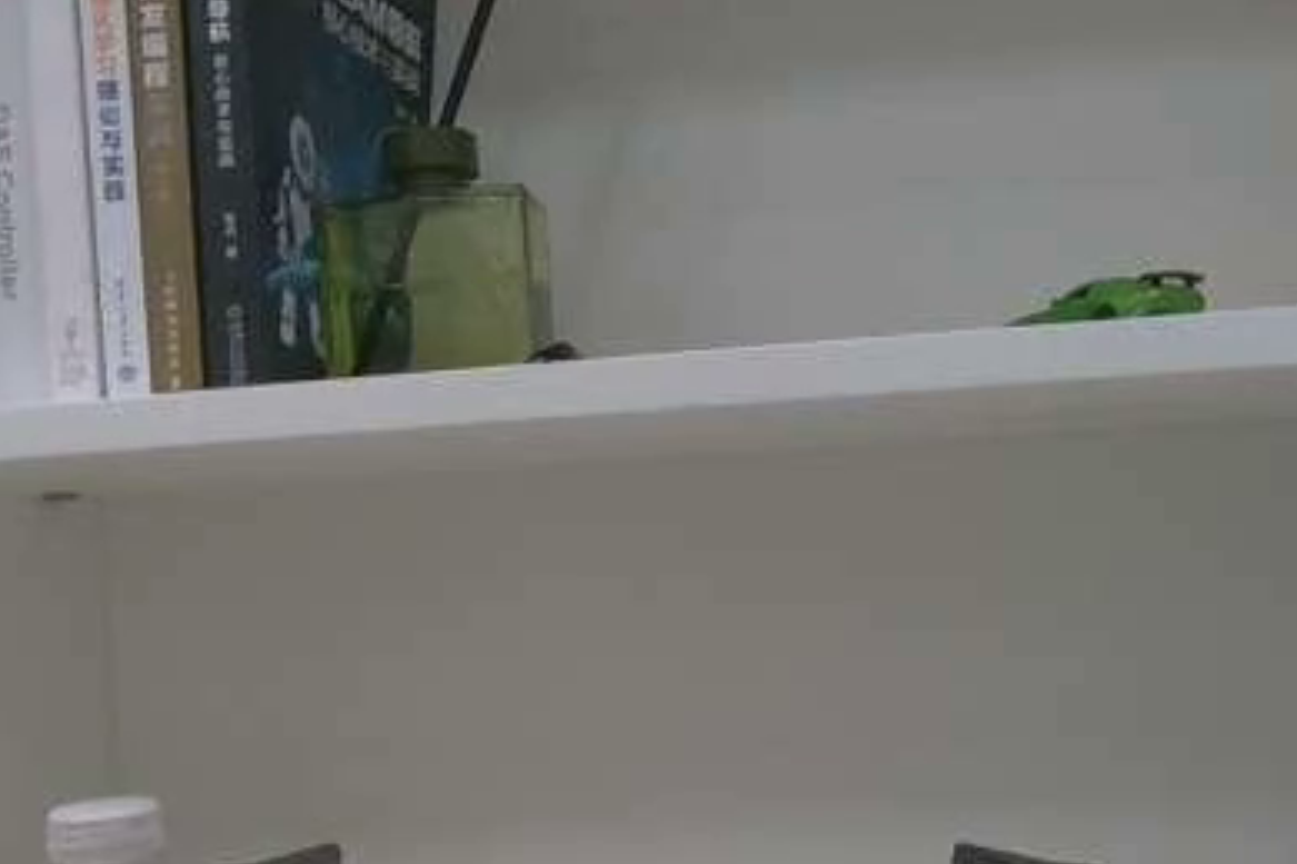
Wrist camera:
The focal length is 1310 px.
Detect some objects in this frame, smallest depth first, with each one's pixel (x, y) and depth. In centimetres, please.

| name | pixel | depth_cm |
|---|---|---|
| green toy car | [1155, 291] | 44.9 |
| green glass bottle | [445, 268] | 53.5 |

